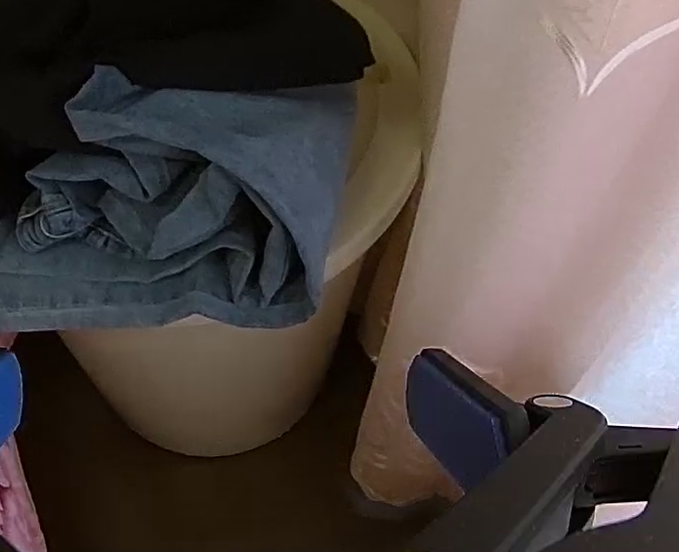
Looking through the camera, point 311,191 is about 49.9cm away.
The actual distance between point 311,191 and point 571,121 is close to 20.1cm.
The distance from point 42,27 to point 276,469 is 75.4cm.
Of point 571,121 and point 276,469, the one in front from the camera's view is point 571,121.
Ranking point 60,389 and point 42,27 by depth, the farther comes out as point 60,389.
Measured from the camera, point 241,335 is 69.5cm away.
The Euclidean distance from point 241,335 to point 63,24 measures 35.2cm.
